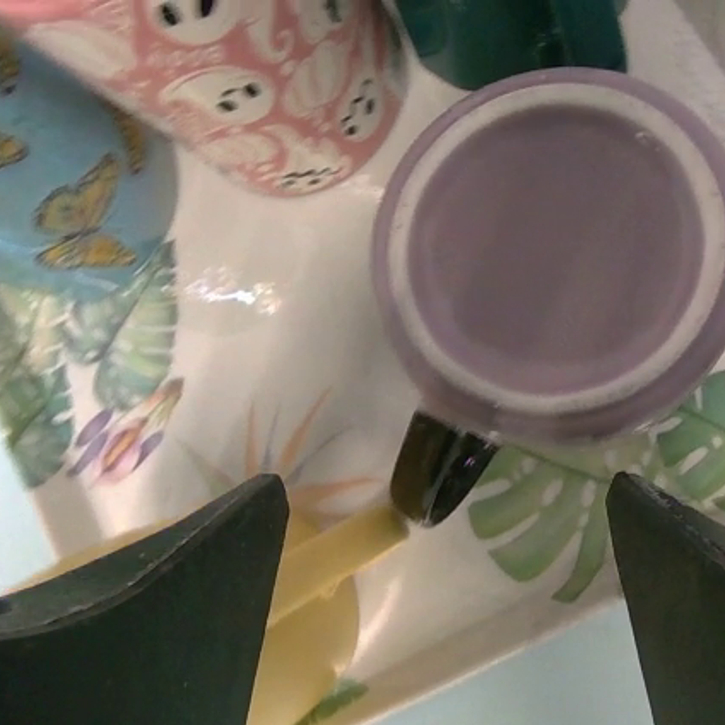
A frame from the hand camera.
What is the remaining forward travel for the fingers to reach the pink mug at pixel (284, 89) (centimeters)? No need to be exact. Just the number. 11
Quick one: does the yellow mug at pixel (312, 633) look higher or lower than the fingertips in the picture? lower
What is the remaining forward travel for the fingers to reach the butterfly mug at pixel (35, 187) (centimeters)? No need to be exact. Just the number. 10
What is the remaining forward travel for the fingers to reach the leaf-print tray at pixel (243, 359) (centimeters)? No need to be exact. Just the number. 9
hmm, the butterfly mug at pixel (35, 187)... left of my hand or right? left
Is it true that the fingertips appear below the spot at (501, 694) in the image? no
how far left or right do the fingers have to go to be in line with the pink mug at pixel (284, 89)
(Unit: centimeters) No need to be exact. left 5
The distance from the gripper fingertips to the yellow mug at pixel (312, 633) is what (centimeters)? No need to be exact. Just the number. 9
